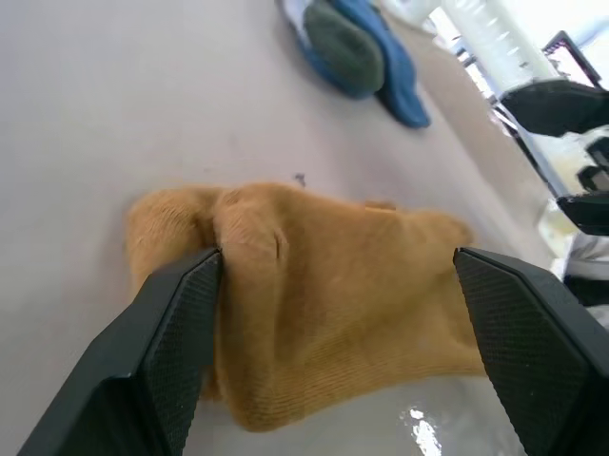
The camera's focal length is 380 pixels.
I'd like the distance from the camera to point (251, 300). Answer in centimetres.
9.5 centimetres

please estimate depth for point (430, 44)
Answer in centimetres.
57.3 centimetres

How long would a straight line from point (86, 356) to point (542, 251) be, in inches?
18.6 inches

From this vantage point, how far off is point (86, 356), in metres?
0.060 metres

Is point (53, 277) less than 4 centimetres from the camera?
no

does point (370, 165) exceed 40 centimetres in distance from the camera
no

